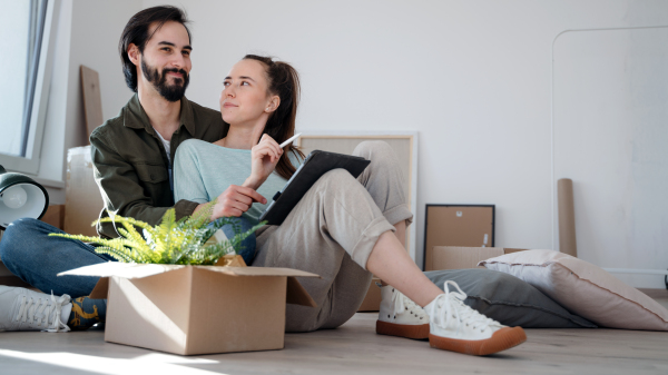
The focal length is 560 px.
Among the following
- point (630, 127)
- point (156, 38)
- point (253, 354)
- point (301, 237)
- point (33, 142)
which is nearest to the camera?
point (253, 354)

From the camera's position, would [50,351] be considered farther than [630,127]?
No

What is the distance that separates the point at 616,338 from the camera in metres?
1.74

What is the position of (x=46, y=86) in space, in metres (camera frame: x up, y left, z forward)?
(0.68, 1.94, 3.75)

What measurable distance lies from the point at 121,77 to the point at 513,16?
326 centimetres

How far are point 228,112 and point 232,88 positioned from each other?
0.10 meters

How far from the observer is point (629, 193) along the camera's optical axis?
428 cm

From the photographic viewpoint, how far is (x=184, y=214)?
159 centimetres

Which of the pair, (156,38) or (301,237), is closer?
(301,237)

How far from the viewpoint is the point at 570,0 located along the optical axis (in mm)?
4578

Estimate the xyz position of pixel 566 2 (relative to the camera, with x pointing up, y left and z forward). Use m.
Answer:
(1.52, -1.91, 4.59)

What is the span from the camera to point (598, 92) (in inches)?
175

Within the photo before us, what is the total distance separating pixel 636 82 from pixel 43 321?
442cm

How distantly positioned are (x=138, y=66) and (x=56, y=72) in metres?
2.06

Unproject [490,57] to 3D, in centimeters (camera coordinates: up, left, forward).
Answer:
(109, -131, 466)

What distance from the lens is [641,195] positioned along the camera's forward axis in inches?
166

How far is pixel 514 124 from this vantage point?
455cm

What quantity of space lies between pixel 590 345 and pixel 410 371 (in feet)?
2.43

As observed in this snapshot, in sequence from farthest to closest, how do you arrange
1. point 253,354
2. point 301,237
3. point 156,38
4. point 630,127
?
point 630,127, point 156,38, point 301,237, point 253,354

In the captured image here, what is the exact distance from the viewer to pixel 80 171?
10.9 feet

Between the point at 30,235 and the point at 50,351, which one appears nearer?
the point at 50,351

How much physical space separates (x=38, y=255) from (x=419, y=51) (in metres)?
3.79

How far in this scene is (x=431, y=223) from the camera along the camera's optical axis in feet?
14.9
